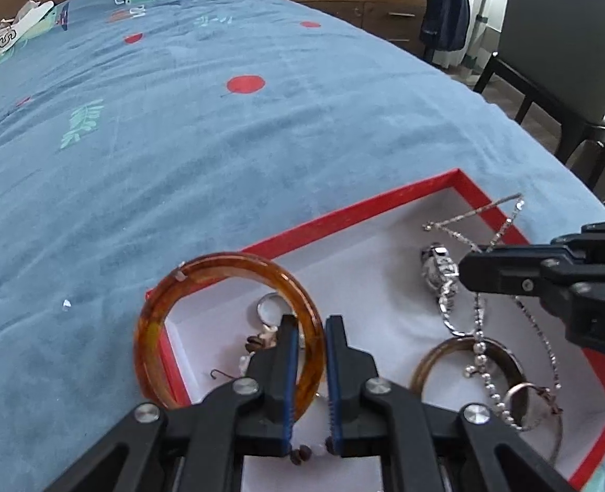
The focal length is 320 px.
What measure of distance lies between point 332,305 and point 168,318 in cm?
9.1

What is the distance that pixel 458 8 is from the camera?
1.077 metres

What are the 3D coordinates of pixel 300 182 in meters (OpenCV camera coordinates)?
(-0.002, -0.046, 0.230)

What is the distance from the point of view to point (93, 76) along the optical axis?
369mm

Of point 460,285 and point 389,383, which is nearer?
point 389,383

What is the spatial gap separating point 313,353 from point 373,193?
0.147m

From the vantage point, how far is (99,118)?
0.291m

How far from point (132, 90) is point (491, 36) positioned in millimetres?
1735

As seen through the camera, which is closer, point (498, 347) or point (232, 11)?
point (498, 347)

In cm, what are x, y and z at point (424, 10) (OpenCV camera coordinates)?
(64.4, -126.4, 129.0)

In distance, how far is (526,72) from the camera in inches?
26.17

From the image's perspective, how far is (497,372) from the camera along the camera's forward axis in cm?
15.0

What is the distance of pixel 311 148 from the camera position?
25.3cm

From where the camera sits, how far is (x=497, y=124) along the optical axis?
308 millimetres

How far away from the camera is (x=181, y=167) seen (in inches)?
9.32

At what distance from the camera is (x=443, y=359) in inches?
6.20

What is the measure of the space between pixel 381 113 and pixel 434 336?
0.214m

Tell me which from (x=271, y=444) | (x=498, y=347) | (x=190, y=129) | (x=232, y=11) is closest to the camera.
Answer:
(x=271, y=444)

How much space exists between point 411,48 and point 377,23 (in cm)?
28.6

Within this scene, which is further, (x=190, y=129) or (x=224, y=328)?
(x=190, y=129)

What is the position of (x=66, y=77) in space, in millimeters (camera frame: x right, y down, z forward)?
(-408, -284, 382)

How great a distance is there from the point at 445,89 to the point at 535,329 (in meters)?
0.317

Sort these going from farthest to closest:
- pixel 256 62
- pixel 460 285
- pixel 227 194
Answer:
pixel 256 62 > pixel 227 194 > pixel 460 285
